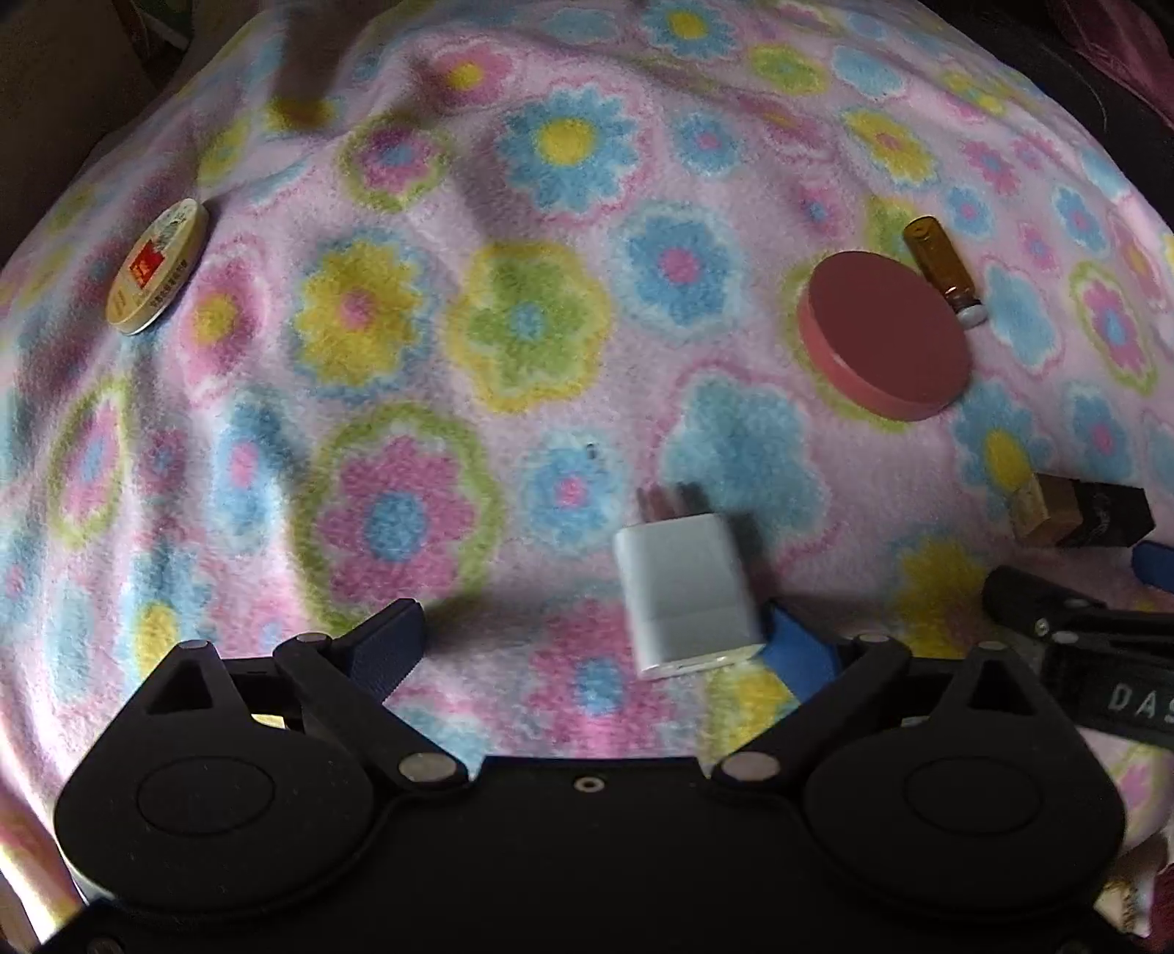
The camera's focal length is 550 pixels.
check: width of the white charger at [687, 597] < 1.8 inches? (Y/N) Y
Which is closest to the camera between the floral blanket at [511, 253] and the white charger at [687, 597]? That would be the white charger.
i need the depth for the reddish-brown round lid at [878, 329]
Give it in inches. Maybe 7.1 inches.
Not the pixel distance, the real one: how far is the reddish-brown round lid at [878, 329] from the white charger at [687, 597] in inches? About 5.0 inches.
